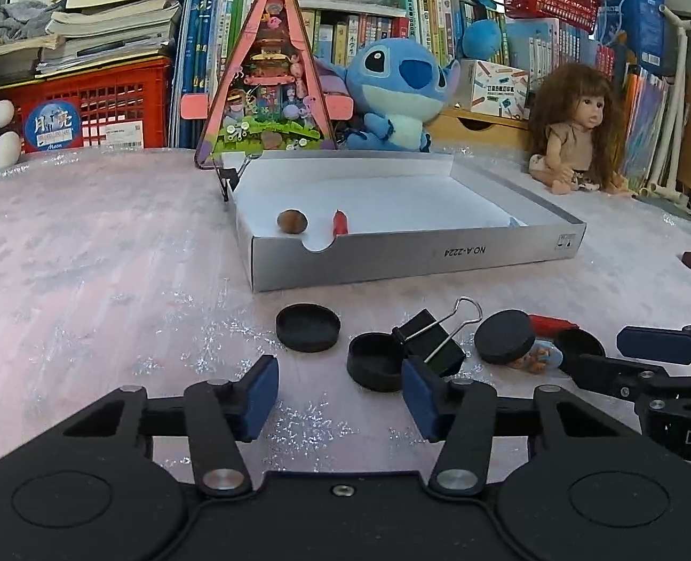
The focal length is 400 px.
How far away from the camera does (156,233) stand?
0.283 meters

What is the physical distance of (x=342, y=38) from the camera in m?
0.560

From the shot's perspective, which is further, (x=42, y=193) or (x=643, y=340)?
(x=42, y=193)

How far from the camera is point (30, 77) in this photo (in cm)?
38.7

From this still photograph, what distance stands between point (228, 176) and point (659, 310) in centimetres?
39.4

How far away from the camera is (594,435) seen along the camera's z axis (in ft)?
0.240

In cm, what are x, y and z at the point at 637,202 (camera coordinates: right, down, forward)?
(54.1, -14.0, 58.3)

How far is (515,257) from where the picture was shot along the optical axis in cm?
29.6

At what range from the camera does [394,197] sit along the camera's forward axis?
0.411 m

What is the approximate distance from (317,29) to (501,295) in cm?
51.5

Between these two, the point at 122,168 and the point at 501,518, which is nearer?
the point at 501,518

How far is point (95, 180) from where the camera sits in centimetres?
38.5

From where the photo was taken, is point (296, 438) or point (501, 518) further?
point (296, 438)

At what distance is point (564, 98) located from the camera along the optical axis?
0.536m

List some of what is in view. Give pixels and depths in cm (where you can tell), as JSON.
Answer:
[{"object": "black cap", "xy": [378, 361], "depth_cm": 18.9}, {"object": "grey box", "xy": [415, 255], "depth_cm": 26.2}, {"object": "black binder clip", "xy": [431, 340]}, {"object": "nut", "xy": [292, 223], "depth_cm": 29.9}]

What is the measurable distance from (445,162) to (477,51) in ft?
0.919

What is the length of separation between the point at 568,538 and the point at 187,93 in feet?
2.037

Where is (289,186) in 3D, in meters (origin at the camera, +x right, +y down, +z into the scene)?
(-0.058, -0.097, 0.402)
